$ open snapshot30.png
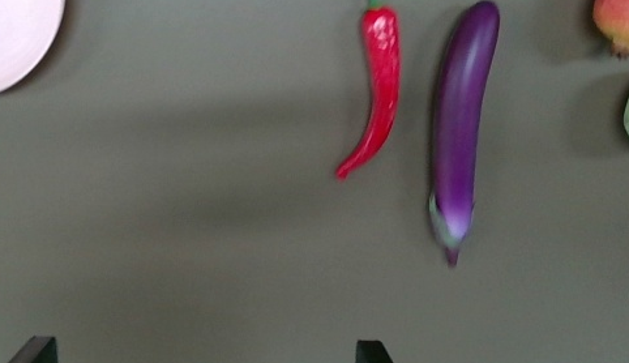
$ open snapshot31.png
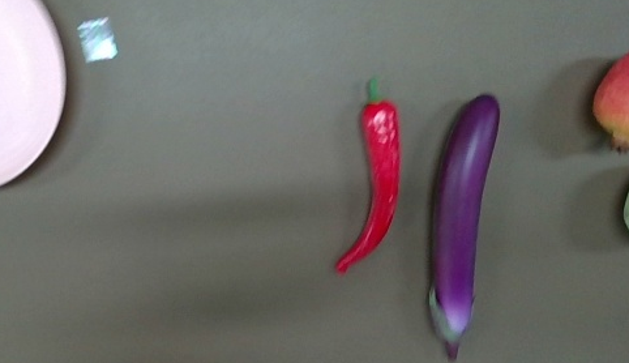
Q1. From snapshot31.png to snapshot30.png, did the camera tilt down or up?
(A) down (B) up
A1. (A) down

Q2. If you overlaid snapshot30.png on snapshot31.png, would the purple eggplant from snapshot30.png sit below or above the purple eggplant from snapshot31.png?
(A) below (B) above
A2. (B) above

